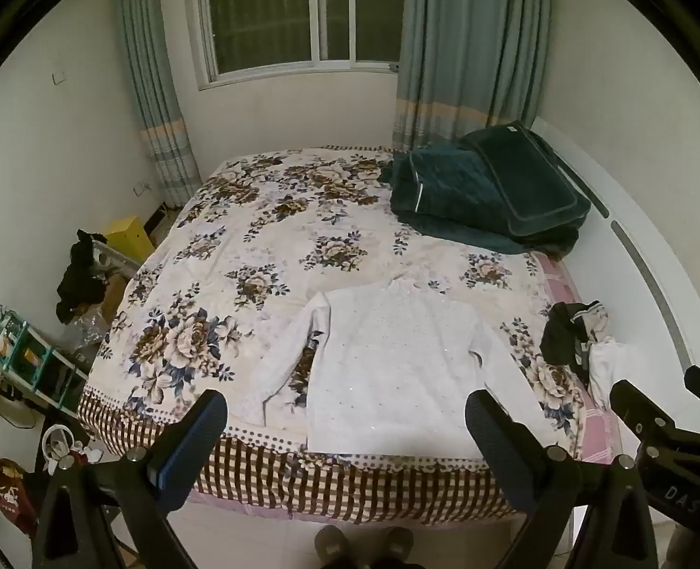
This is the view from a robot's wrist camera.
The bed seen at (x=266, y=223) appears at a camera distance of 44.3 inches.
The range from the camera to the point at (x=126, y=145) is 59.3 inches.
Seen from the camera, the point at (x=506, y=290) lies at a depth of 36.1 inches.
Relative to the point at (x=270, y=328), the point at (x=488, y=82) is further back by 17.9 inches.
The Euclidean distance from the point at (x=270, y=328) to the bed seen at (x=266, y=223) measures 20.1 inches.
